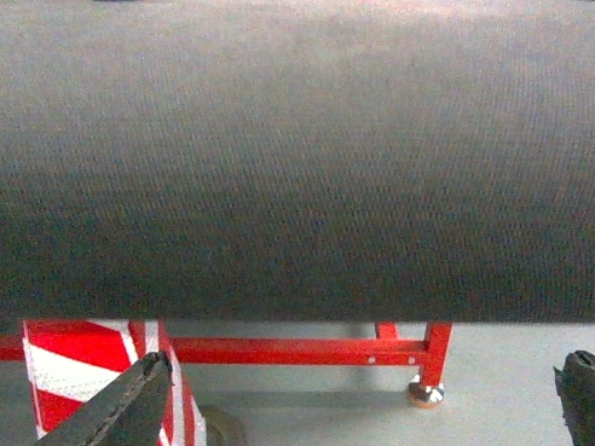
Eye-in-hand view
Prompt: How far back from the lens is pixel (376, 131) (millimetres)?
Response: 151 mm

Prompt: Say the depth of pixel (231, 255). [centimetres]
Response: 14.4 cm

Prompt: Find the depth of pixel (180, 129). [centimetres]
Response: 15.2 cm

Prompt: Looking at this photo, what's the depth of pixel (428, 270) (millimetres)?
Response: 143 mm

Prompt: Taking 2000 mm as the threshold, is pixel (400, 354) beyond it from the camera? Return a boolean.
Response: false

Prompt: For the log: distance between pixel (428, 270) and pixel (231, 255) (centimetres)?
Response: 5.9 cm

